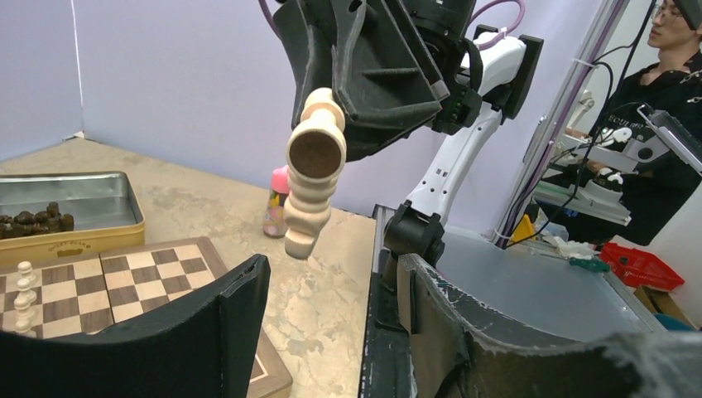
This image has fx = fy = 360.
fingertips to the board located at (x=96, y=289) along approach axis (meters): 0.12
